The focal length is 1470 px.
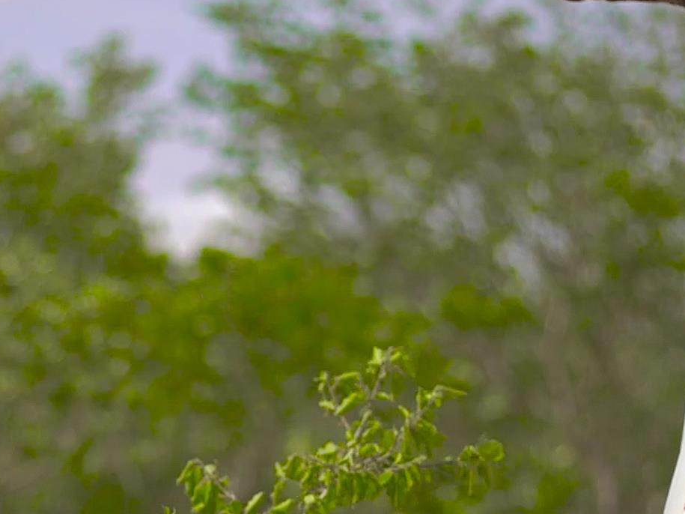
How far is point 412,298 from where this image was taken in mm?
14745

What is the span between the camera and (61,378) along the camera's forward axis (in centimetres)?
1201

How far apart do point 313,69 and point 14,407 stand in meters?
4.87

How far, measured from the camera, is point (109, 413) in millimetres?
12881

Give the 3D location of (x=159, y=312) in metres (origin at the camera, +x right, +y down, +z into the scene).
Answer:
(-1.51, 0.46, 12.13)

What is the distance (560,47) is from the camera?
14.4 m

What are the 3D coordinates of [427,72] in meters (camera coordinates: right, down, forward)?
(0.84, -1.83, 14.71)

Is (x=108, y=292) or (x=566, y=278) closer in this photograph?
(x=108, y=292)

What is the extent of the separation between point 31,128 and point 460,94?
4.43 metres

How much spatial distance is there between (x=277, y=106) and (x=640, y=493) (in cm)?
520

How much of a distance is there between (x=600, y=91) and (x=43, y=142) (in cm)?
552

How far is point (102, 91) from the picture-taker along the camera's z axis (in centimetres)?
1623

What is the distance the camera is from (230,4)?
589 inches

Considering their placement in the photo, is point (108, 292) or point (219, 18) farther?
point (219, 18)

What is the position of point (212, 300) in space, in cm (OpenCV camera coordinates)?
(-106, 35, 1195)

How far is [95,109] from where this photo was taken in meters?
16.1

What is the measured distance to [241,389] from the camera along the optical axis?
12316mm

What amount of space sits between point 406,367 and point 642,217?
454 inches

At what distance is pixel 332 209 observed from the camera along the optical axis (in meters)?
14.9

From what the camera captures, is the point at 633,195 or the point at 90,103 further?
the point at 90,103

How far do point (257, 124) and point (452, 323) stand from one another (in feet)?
9.87
